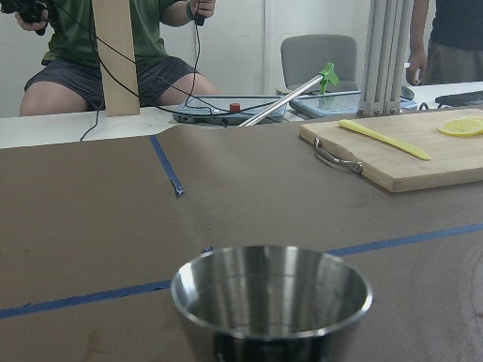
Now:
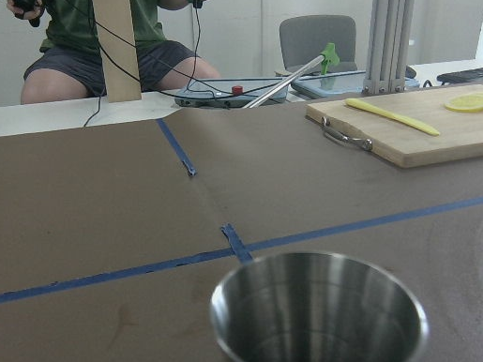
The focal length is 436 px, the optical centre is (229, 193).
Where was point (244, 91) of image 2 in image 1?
[241, 109]
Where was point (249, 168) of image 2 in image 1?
[236, 189]
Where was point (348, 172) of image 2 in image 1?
[336, 195]
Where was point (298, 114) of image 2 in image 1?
[292, 134]
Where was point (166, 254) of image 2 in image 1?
[144, 277]
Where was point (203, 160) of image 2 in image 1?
[192, 180]
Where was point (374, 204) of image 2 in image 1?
[360, 230]
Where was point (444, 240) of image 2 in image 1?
[428, 270]
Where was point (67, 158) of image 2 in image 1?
[55, 174]
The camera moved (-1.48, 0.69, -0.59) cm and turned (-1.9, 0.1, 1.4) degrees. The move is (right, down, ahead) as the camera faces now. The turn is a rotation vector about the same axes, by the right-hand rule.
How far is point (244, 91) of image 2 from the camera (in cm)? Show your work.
Same point in image 1: (241, 109)
Lens distortion: small
With the camera's turn undone = (241, 109) rotated by (1.9, -0.1, -1.4) degrees = (238, 94)
Disparity in x = 238 - 244 = -6 px, too small to triangulate
Depth ~ 114.4 cm
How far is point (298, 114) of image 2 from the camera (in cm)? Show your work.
Same point in image 1: (292, 134)
Lens distortion: small
With the camera's turn undone = (292, 134) rotated by (1.9, -0.1, -1.4) degrees = (290, 118)
Disparity in x = 290 - 298 = -8 px, too small to triangulate
Depth ~ 66.6 cm
